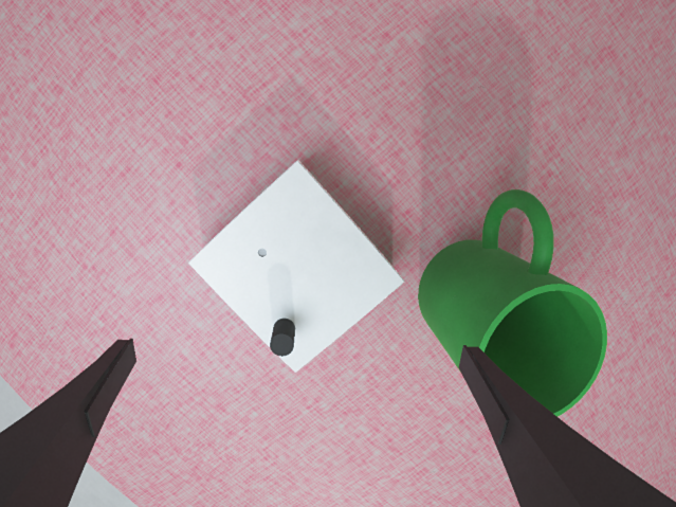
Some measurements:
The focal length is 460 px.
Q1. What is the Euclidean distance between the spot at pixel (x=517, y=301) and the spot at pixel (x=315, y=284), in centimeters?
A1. Approx. 11 centimeters

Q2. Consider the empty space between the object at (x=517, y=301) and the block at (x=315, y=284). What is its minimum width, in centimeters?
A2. Approx. 2 centimeters

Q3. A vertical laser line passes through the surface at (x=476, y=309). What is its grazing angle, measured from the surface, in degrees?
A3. Approx. 0 degrees

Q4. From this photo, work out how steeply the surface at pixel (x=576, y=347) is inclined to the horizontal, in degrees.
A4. Approx. 90 degrees

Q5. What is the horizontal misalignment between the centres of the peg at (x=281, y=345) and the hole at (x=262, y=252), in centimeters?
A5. Approx. 4 centimeters

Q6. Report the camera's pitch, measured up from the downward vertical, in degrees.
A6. Approx. 12 degrees

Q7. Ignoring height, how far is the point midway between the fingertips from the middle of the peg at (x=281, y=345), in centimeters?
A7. Approx. 4 centimeters

